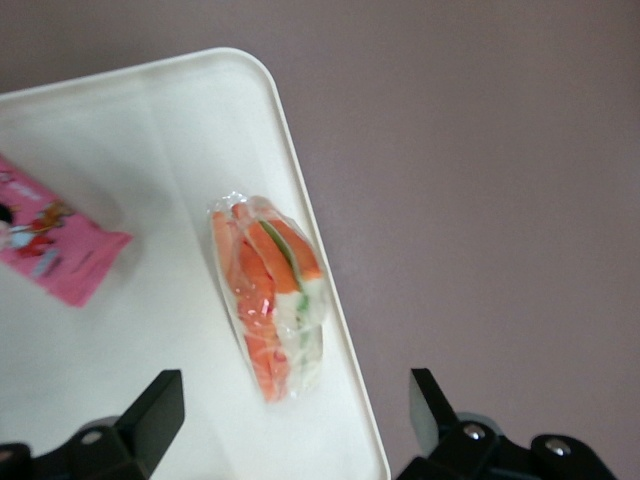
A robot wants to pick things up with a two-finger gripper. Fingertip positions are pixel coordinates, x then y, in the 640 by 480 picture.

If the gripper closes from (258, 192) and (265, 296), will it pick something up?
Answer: No

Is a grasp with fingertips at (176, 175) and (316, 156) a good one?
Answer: No

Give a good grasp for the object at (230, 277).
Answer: [[213, 310], [335, 285]]

